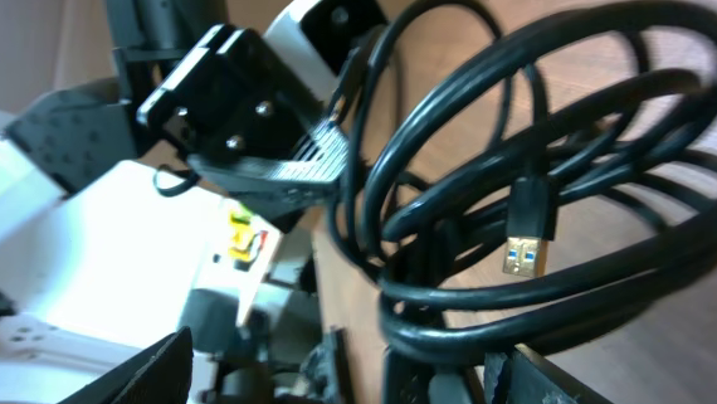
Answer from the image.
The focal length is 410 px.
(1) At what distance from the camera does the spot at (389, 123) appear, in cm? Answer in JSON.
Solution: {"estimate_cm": 67.3}
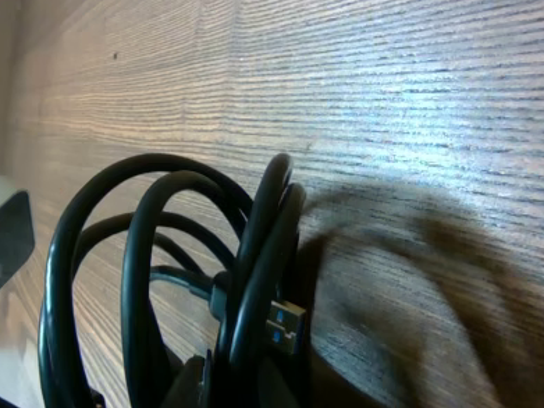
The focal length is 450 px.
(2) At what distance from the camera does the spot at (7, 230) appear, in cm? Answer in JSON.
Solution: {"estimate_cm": 13.6}
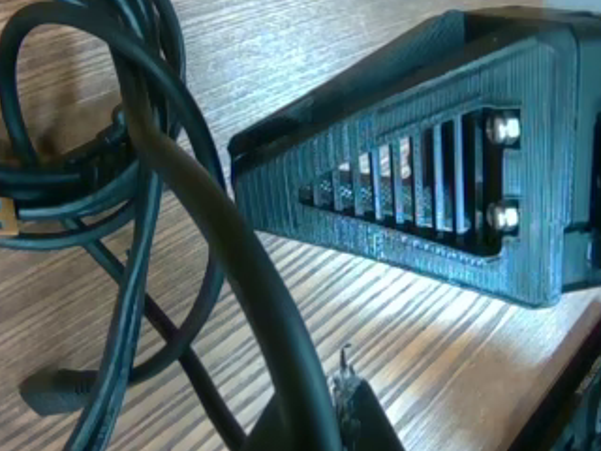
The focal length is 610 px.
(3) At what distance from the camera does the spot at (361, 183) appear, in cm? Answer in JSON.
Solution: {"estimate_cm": 14.4}
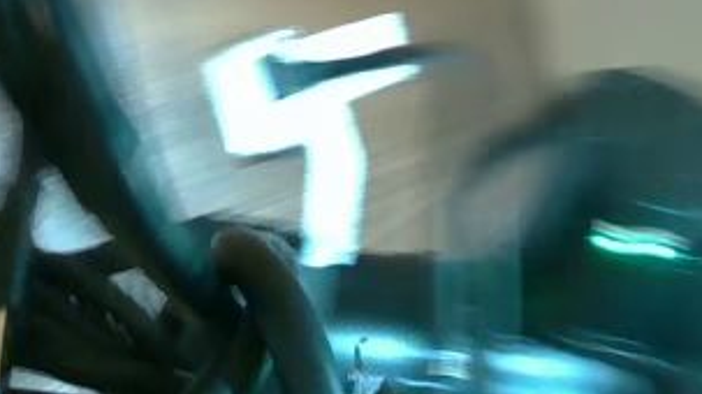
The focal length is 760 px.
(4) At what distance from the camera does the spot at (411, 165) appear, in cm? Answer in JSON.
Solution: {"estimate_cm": 54.7}
